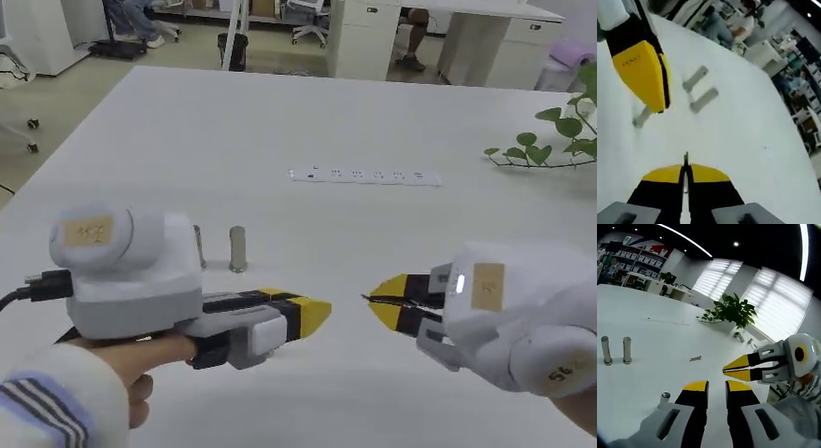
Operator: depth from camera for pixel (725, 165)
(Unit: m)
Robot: About 0.32m from the camera.
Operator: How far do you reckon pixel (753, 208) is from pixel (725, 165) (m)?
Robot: About 0.27m, straight-line.
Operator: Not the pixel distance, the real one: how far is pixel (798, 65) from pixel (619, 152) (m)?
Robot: Around 4.14m.
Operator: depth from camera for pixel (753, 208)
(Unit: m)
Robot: Somewhere near 0.06m.
